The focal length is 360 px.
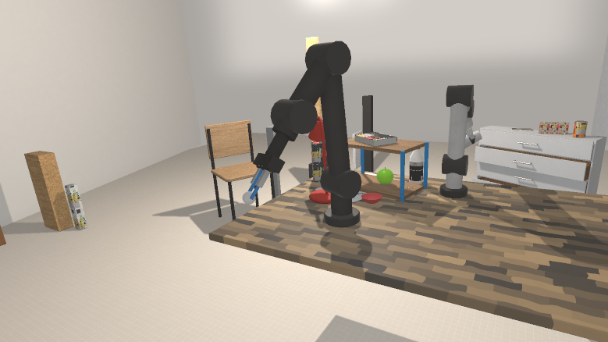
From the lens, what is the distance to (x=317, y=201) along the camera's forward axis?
60.31 inches

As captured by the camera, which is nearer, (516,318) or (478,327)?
(516,318)

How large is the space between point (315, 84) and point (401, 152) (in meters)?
0.518

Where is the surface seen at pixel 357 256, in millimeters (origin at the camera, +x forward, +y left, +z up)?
(1083, -164, -260)

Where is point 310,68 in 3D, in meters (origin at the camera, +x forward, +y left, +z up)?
(1.137, -0.022, 0.324)

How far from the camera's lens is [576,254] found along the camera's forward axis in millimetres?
1010

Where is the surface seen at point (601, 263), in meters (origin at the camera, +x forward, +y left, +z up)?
(0.955, -0.817, -0.253)

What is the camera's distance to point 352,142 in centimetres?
166.7

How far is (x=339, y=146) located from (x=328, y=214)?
0.266 m

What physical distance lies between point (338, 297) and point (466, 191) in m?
0.974

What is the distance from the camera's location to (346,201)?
1290 millimetres

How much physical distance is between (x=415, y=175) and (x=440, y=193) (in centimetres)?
18.4

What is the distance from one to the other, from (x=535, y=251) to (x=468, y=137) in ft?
3.254

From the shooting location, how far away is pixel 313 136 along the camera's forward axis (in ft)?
5.543

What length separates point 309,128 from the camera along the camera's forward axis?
111.0cm

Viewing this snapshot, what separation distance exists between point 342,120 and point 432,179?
2.557 ft

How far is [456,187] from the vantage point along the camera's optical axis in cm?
149.6

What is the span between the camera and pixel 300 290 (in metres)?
2.132

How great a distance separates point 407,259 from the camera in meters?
1.045
